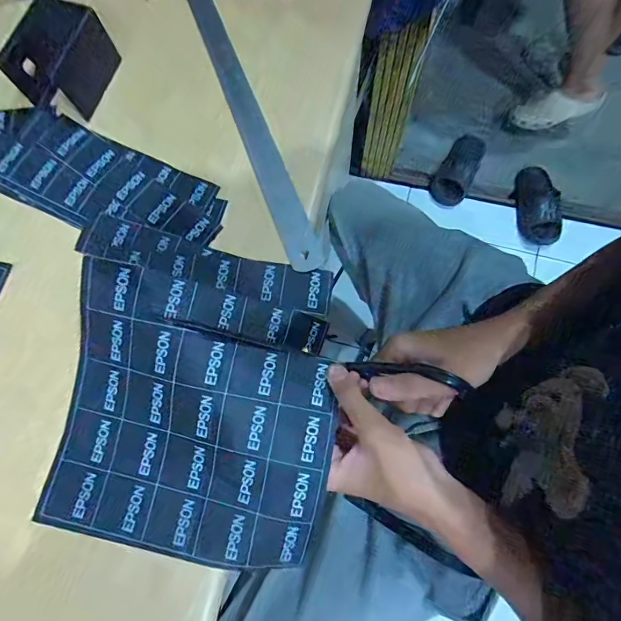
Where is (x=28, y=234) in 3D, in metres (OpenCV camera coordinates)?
(-0.256, -0.069, 0.349)

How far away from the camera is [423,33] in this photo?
0.743 meters

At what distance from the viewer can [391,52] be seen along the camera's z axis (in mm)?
803

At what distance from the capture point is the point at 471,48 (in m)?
0.982

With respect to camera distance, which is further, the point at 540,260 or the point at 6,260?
the point at 540,260

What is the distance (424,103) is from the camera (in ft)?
3.784

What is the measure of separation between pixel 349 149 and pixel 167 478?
1.043m

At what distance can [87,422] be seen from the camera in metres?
0.302

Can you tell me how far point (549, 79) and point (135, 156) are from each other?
136.9cm

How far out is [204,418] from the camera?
0.284 metres

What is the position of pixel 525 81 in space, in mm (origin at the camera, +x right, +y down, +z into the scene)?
(659, -701, 1173)

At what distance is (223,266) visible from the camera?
33.3cm

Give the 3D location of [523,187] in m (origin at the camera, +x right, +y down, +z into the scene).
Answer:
(0.623, -0.360, 1.117)

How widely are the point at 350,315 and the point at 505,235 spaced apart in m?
0.511

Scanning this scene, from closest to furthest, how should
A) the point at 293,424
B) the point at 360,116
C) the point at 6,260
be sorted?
the point at 293,424
the point at 6,260
the point at 360,116

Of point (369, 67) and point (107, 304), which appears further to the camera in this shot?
point (369, 67)

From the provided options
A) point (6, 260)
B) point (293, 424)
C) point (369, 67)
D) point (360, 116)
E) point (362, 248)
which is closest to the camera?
point (293, 424)

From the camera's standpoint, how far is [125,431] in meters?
0.299

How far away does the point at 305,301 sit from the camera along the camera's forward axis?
329mm

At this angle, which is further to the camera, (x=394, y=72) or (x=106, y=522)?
(x=394, y=72)

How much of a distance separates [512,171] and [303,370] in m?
1.276

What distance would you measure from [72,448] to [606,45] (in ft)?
5.393

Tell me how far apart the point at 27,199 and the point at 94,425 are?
0.222m
